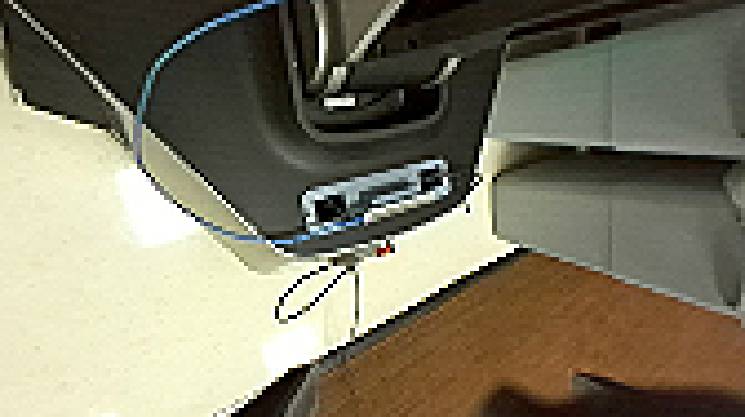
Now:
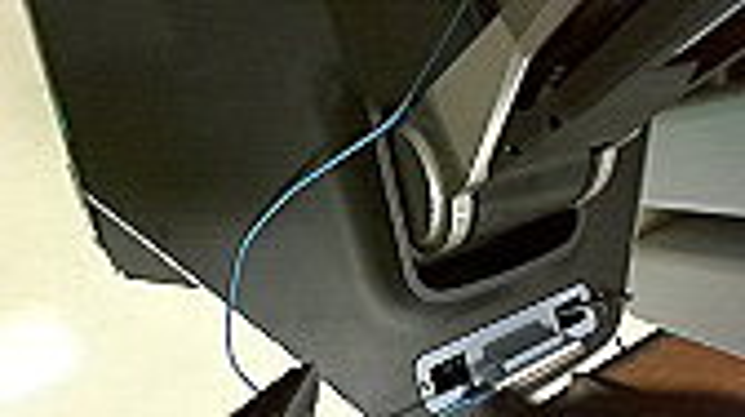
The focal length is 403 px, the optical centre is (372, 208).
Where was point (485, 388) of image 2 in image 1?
[356, 216]
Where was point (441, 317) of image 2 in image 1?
[326, 159]
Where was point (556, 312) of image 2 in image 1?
[419, 176]
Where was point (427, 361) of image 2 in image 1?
[311, 196]
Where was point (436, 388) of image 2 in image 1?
[318, 218]
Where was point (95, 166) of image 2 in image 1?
out of view
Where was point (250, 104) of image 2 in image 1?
out of view
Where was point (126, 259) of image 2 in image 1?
[33, 69]
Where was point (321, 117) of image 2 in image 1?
out of view
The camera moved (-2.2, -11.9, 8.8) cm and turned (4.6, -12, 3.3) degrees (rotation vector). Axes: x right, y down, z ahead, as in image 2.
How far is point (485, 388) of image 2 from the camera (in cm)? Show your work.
Match in image 1: (356, 216)
Lens distortion: small
Without the rotation = (356, 216) rotated by (-4.6, 12, -3.3) degrees = (443, 247)
Shift in y = 247 - 388 = -141 px
Pixels from centre = 247 - 208 = 39 px
Depth = (focal length · move down - pixels from centre · move ahead) / shift = (403 · (-11.9) - 39 · 8.8) / (-141) = (-4795.7 - 343.2) / (-141) = -5138.9 / (-141) = 36.4 cm
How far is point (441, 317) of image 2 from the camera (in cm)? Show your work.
Match in image 1: (326, 159)
Lens distortion: small
Without the rotation = (326, 159) rotated by (-4.6, 12, -3.3) degrees = (409, 192)
Shift in y = 192 - 317 = -125 px
Pixels from centre = 192 - 208 = -16 px
Depth = (focal length · move down - pixels from centre · move ahead) / shift = (403 · (-11.9) - (-16) · 8.8) / (-125) = (-4795.7 - (-140.8)) / (-125) = -4654.9 / (-125) = 37.2 cm
